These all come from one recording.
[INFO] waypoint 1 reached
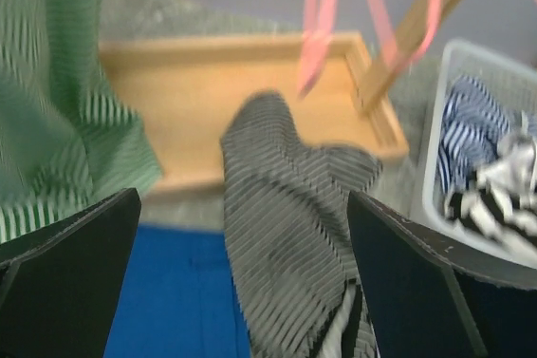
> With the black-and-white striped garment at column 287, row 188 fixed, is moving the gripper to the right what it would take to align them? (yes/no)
yes
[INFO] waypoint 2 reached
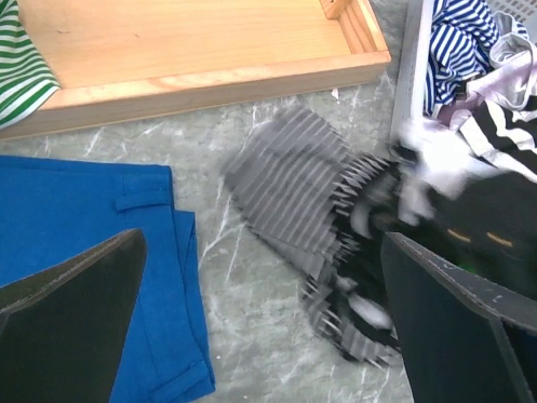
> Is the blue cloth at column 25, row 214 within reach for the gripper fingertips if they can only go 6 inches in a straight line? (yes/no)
no
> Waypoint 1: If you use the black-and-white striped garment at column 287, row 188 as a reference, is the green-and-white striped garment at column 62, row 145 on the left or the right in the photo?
left
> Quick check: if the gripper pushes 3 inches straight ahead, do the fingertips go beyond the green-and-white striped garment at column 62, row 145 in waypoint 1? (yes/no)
no
